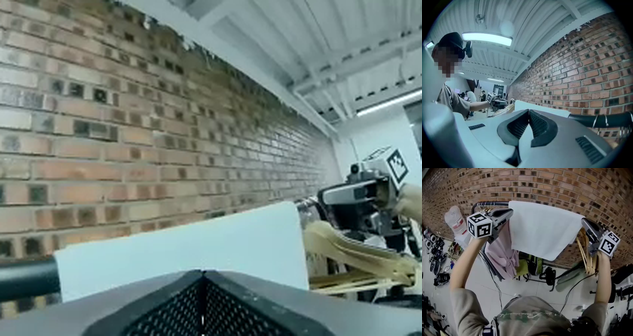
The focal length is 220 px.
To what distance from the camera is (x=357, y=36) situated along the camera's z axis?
1.870 metres

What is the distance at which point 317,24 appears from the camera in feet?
5.542

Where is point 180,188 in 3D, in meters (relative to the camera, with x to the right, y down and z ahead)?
(-0.108, 0.074, 0.787)

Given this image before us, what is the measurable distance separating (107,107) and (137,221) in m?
0.362

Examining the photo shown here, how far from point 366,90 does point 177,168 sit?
3748mm

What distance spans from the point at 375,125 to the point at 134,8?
13.134 ft

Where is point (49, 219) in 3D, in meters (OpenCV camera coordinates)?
(-0.372, 0.124, 0.443)

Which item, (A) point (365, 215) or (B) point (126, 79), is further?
(B) point (126, 79)

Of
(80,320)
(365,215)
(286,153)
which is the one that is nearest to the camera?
(80,320)

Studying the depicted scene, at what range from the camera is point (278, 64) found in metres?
2.249

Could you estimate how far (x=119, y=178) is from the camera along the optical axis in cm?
61.6

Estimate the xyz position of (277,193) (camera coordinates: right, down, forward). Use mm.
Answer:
(422, 162, 1405)

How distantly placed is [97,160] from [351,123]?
4.155 metres

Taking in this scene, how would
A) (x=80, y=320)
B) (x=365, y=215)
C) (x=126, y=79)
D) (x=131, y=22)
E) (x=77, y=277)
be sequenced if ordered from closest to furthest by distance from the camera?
(x=80, y=320) < (x=77, y=277) < (x=365, y=215) < (x=126, y=79) < (x=131, y=22)

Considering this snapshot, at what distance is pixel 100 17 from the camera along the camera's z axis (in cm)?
68.2

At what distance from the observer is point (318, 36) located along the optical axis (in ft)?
6.073

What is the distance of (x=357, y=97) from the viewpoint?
3.326 m

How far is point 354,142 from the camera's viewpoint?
355.6 cm

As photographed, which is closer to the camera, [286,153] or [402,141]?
[286,153]

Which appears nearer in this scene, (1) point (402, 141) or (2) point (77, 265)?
(2) point (77, 265)

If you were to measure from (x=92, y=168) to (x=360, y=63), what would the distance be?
2607 millimetres

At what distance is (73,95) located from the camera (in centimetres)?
55.6

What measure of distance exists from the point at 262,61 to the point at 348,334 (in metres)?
2.442
